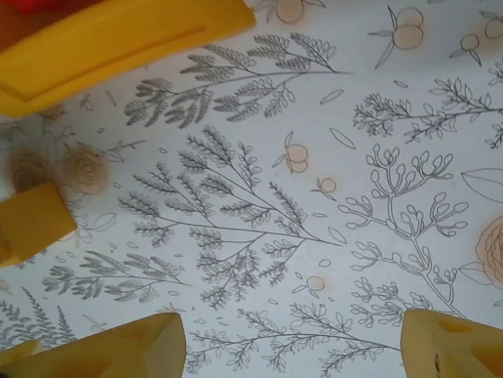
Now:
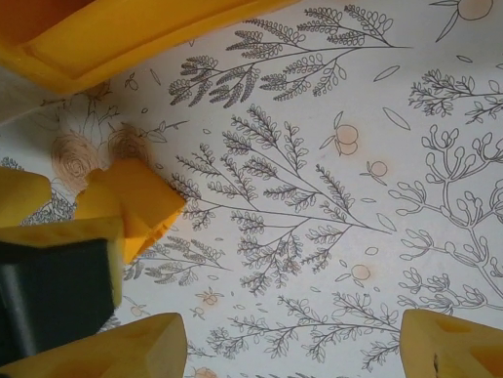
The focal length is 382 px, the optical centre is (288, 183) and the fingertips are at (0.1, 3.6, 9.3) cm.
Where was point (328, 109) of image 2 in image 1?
[279, 130]
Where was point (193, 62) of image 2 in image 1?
[148, 84]
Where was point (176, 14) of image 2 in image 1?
[128, 43]
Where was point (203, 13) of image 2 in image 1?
[153, 42]
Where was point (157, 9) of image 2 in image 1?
[108, 38]
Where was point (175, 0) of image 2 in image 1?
[126, 30]
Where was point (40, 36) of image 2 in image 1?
out of view
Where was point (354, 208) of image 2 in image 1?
[307, 223]
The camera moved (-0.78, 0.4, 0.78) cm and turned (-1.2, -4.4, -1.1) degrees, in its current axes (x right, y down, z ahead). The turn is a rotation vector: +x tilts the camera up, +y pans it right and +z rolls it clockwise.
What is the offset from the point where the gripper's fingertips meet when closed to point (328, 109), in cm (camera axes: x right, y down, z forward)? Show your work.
In image 1: (279, 130)
Lens distortion: small
Corrected for the turn = (279, 130) rotated by (1.2, 4.4, 1.1) degrees = (309, 122)
Shift in x = 309 - 328 = -19 px
Pixels from centre = 309 - 288 = 21 px
Depth = (focal length · move right - pixels from centre · move ahead) / shift = (382 · (-0.78) - 21 · 0.78) / (-19) = (-297.96 - 16.38) / (-19) = -314.34 / (-19) = 16.5 cm
Right of the camera = (x - centre x) · depth / focal length = (328 - 288) · 16.5 / 382 = 1.7 cm
Down from the camera = (y - centre y) · depth / focal length = (109 - 183) · 16.5 / 382 = -3.2 cm
From the fingertips = (right, down, depth) - fingertips = (1.7, -3.2, 16.5) - (0.1, 3.6, 9.3) = (1.6, -6.8, 7.2) cm
Would closing now pinch that exact spot? no
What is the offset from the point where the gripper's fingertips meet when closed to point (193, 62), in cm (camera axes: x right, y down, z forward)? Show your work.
In image 1: (148, 84)
Lens distortion: small
Corrected for the turn = (148, 84) rotated by (1.2, 4.4, 1.1) degrees = (182, 76)
Shift in y = 76 - 62 = 14 px
Pixels from centre = 76 - 183 = -107 px
Depth = (focal length · move down - pixels from centre · move ahead) / shift = (382 · 0.4 - (-107) · 0.78) / 14 = (152.8 - (-83.46)) / 14 = 236.26 / 14 = 16.9 cm
Right of the camera = (x - centre x) · depth / focal length = (193 - 288) · 16.9 / 382 = -4.2 cm
Down from the camera = (y - centre y) · depth / focal length = (62 - 183) · 16.9 / 382 = -5.4 cm
From the fingertips = (right, down, depth) - fingertips = (-4.2, -5.4, 16.9) - (0.1, 3.6, 9.3) = (-4.3, -9.0, 7.6) cm
Would closing now pinch that exact spot? no
